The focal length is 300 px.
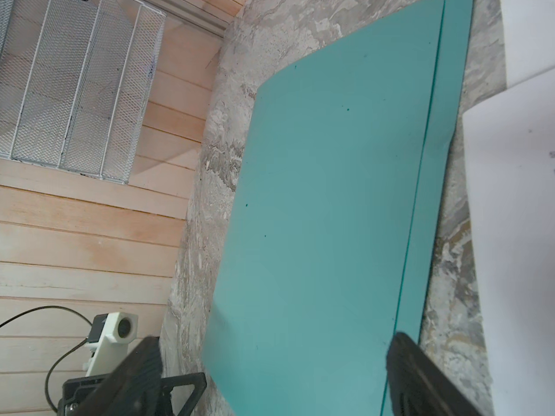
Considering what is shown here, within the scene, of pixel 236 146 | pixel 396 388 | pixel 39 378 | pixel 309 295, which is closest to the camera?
pixel 396 388

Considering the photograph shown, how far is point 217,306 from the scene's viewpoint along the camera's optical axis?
0.372 metres

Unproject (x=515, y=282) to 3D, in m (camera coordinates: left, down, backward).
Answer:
(-0.089, 0.026, -0.117)

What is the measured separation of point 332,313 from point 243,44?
459mm

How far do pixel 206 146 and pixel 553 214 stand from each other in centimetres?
56.8

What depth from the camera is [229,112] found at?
50.8 centimetres

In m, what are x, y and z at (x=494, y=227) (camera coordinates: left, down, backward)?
(-0.089, 0.007, -0.125)

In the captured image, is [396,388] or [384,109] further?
[384,109]

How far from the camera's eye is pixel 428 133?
0.157 m

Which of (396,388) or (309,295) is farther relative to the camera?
(309,295)

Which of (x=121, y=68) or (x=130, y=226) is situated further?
(x=130, y=226)

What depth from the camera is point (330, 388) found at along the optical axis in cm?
19.1

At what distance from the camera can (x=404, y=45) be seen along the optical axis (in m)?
0.180

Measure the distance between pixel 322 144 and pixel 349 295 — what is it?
0.112 metres

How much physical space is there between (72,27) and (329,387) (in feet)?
2.051

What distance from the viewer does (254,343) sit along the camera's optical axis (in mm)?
282

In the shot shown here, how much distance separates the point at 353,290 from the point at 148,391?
130mm

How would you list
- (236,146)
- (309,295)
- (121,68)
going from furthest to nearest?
(121,68)
(236,146)
(309,295)

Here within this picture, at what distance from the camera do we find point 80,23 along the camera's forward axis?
0.485 metres

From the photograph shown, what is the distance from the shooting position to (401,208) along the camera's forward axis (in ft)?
0.544

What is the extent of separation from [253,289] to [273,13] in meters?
0.351

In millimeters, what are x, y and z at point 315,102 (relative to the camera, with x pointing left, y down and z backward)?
(-33, -89, -259)

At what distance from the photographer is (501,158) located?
0.126 metres
